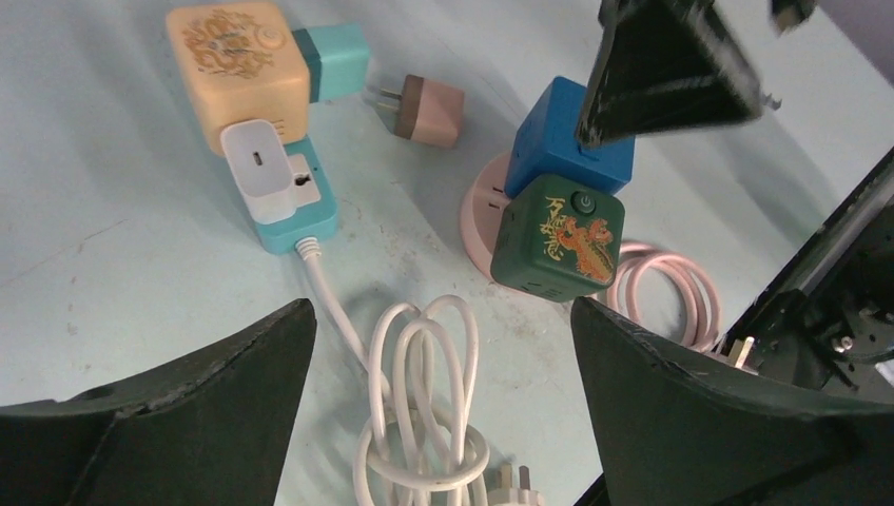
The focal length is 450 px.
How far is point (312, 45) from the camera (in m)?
0.259
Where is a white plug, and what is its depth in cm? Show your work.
Pixel: (261, 171)
Opposite edges: (246, 121), (291, 215)
Size in the image = sqrt((291 - 246)^2 + (215 - 121)^2) = 104 px
Physical size ≈ 5.5 cm
Depth = focal length * physical size / size in the image = 450 * 5.5 / 104 = 23.8 cm
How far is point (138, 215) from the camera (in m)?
0.275
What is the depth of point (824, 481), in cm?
5.4
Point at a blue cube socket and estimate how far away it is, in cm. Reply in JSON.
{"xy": [547, 153], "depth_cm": 25.6}
